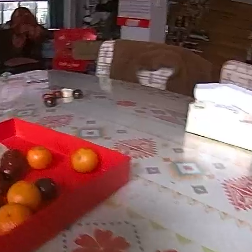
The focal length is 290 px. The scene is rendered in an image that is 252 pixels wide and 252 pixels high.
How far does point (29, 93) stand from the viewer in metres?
0.751

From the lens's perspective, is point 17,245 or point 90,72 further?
point 90,72

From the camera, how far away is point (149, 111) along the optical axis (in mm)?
643

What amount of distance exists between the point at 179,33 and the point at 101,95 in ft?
10.951

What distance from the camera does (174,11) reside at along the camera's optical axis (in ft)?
11.854

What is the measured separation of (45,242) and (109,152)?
0.485ft

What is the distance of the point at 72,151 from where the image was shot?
392mm

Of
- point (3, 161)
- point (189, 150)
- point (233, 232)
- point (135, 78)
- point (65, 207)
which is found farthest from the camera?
point (135, 78)

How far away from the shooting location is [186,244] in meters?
0.257

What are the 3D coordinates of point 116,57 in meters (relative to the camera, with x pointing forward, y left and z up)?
(1.149, 0.035, 0.281)

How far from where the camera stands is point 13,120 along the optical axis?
454 mm

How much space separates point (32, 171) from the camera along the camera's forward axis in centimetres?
35.2

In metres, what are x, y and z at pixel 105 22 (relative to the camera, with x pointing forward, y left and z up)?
(2.981, 0.193, 1.143)

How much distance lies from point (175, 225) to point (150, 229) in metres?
0.029

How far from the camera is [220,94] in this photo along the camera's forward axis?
525 mm

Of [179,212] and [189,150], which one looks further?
[189,150]

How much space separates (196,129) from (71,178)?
0.907ft

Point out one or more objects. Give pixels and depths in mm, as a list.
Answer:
- red tray [96, 178]: 290 mm
